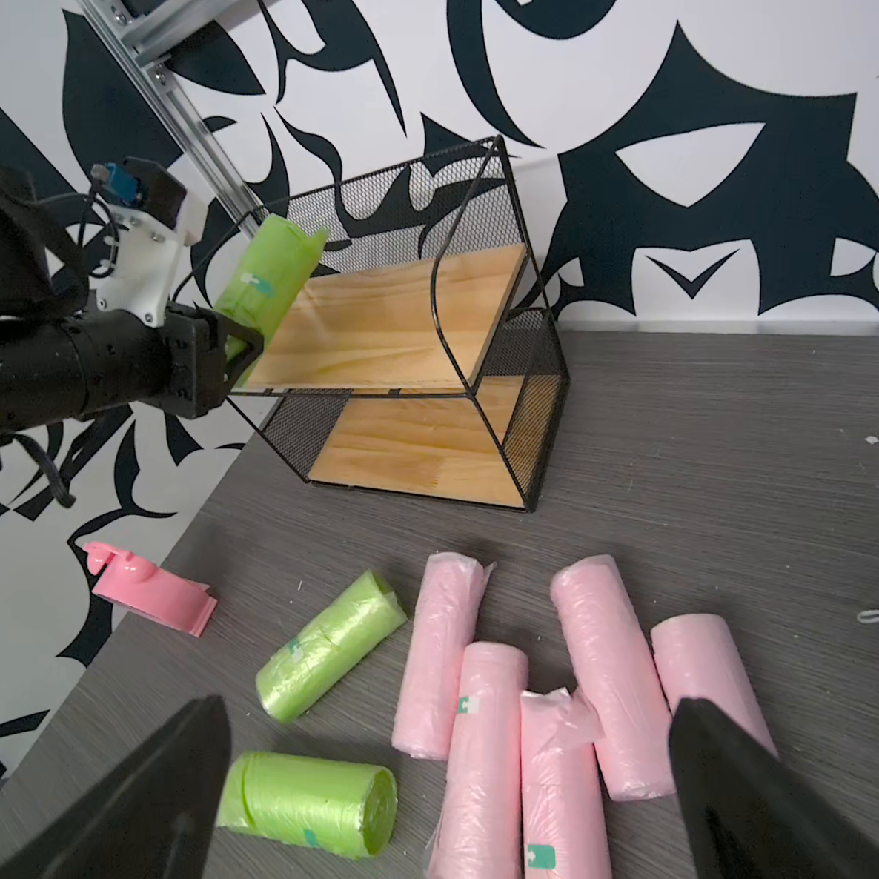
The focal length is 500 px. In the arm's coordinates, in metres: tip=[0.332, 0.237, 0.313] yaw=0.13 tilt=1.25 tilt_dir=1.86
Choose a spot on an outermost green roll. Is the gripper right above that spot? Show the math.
Outermost green roll: pixel (362, 614)
Spot straight below the gripper: (668, 873)
Error right in the picture ~ -0.204 m
Error up in the picture ~ 0.162 m
Picture right, in the arm's axes = (cos(yaw), sin(yaw)) = (cos(0.13), sin(0.13)) = (0.992, 0.130)
Picture up, in the arm's axes = (-sin(yaw), cos(yaw)) = (-0.130, 0.992)
Move = error right * picture right + error up * picture up = -0.204 * (0.992, 0.130) + 0.162 * (-0.130, 0.992) = (-0.223, 0.134) m
Target = tip + move = (0.332, 0.237) + (-0.223, 0.134) = (0.109, 0.371) m
Distance to move = sqrt((-0.223)**2 + 0.134**2) = 0.260 m
Lined up (within 0.02 m)? 0.260 >= 0.02, so no
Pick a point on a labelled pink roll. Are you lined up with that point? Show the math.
Labelled pink roll: pixel (610, 651)
Spot straight below the gripper: (668, 873)
Error right in the picture ~ -0.004 m
Error up in the picture ~ 0.104 m
Picture right, in the arm's axes = (cos(yaw), sin(yaw)) = (cos(0.13), sin(0.13)) = (0.992, 0.130)
Picture up, in the arm's axes = (-sin(yaw), cos(yaw)) = (-0.130, 0.992)
Move = error right * picture right + error up * picture up = -0.004 * (0.992, 0.130) + 0.104 * (-0.130, 0.992) = (-0.017, 0.103) m
Target = tip + move = (0.332, 0.237) + (-0.017, 0.103) = (0.315, 0.340) m
Distance to move = sqrt((-0.017)**2 + 0.103**2) = 0.104 m
Lined up (within 0.02 m)? 0.104 >= 0.02, so no
